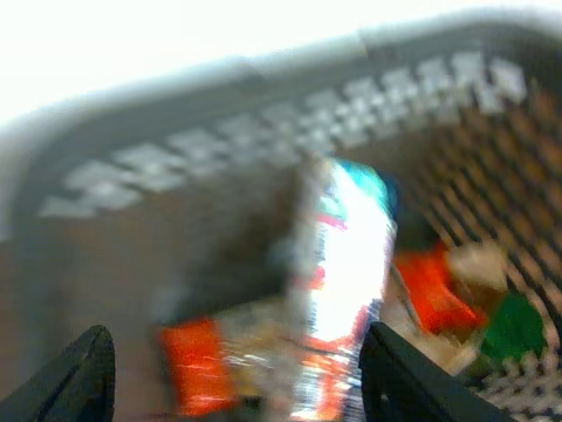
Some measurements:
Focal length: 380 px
- viewer distance to pixel [156, 375]: 41.1 cm.
- nearer to lens (pixel [192, 274] / pixel [244, 107]): Pixel [244, 107].
- pixel [351, 160] depth: 38.9 cm.
- pixel [308, 191] distance from lens: 36.5 cm.
- pixel [492, 89] distance to camera: 36.2 cm.
- pixel [436, 111] camera distance: 38.3 cm.
